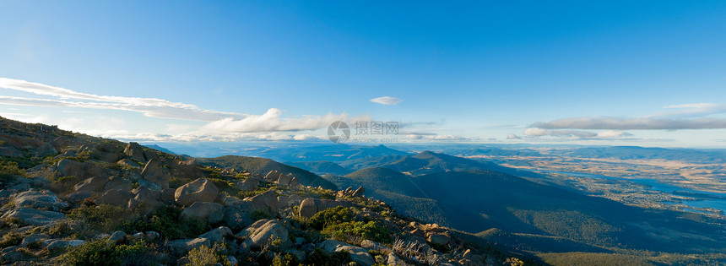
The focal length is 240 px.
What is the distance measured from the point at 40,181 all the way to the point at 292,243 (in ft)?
56.7

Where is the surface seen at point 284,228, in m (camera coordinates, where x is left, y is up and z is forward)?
(3.82, -4.62, 11.81)

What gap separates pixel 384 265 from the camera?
33.0 feet

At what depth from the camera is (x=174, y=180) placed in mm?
23047

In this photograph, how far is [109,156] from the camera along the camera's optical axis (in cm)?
2544

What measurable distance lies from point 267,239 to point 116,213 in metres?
7.18

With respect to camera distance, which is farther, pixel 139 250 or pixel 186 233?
pixel 186 233

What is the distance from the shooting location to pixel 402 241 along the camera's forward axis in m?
14.7

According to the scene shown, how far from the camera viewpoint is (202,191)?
15281 mm

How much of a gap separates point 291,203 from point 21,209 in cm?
1477

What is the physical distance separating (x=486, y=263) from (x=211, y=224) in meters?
23.1

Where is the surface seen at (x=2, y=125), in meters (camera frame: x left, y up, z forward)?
(48.00, 1.01, 32.50)

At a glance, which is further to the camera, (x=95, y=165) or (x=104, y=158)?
(x=104, y=158)

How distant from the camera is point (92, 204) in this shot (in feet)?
40.3

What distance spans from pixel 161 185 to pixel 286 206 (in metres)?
10.9

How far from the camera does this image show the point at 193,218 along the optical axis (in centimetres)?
1287

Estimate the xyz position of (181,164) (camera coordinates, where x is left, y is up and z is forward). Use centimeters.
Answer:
(2175, -373, 2914)

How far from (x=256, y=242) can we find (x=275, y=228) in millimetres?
964

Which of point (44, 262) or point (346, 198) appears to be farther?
point (346, 198)

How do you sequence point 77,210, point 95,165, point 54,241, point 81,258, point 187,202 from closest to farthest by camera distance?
1. point 81,258
2. point 54,241
3. point 77,210
4. point 187,202
5. point 95,165

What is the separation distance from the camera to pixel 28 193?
12148mm

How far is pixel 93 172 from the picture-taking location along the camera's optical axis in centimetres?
1739

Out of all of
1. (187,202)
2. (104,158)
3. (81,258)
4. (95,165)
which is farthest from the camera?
(104,158)
